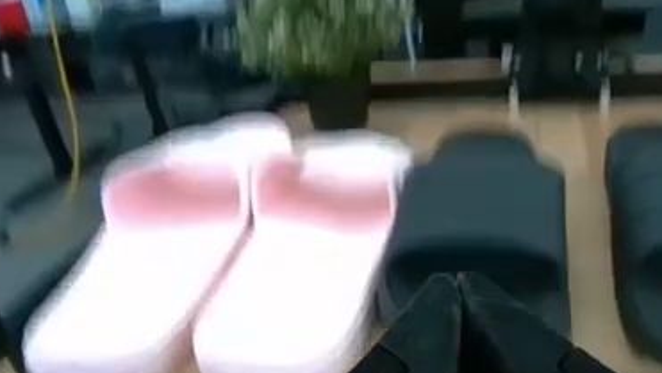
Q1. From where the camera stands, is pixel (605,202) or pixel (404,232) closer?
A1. pixel (404,232)

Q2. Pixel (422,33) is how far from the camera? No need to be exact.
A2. 106 cm

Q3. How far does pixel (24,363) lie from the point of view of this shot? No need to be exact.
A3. 30 cm

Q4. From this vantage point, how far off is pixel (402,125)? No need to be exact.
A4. 69 cm

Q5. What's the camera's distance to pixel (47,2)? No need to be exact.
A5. 241 cm

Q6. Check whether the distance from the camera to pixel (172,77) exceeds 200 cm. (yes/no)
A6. yes

